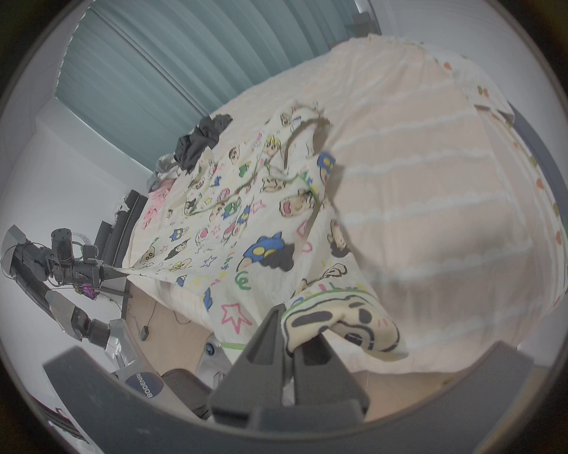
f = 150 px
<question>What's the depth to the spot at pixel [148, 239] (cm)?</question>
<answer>57.7 cm</answer>
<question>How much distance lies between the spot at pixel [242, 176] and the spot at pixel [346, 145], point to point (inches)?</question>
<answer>8.5 in</answer>
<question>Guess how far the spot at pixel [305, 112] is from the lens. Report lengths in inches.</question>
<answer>9.6 in</answer>
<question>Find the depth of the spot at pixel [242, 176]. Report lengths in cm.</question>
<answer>31.5 cm</answer>
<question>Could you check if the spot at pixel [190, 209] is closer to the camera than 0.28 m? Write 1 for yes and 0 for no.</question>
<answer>0</answer>
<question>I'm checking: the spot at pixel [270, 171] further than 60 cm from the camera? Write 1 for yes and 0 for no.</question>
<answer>0</answer>
